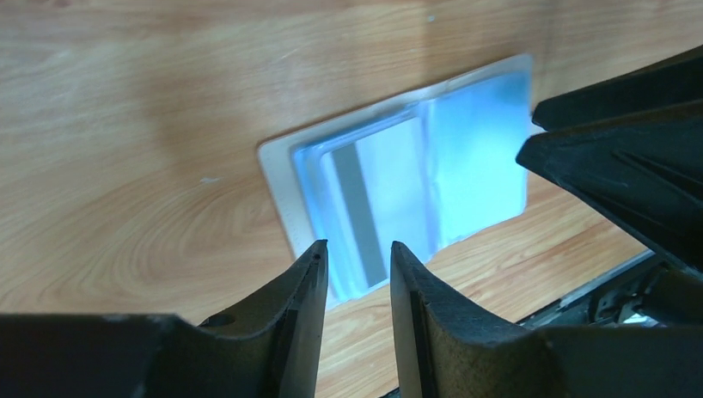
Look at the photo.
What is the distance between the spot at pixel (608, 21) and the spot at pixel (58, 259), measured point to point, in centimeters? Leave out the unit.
32.2
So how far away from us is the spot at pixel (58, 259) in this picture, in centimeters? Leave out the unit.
14.6
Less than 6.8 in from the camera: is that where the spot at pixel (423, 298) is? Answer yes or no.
yes
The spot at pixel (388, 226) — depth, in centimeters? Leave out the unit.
21.1
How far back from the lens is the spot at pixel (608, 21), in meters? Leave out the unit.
0.231
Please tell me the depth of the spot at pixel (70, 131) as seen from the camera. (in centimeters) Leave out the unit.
13.2
